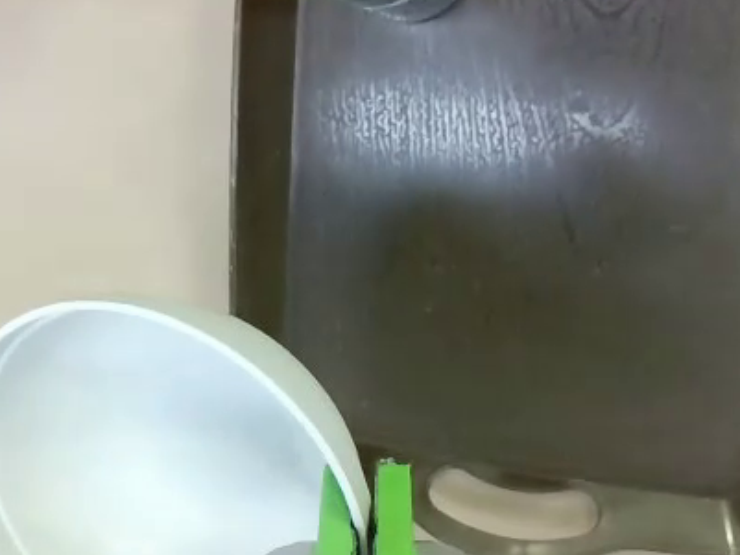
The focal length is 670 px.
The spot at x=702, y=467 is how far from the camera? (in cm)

29.5 centimeters

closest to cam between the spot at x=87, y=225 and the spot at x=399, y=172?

The spot at x=399, y=172

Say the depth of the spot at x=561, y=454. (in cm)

31.2 centimeters

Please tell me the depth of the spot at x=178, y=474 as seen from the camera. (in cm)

16.2 centimeters

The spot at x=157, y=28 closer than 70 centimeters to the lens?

Yes

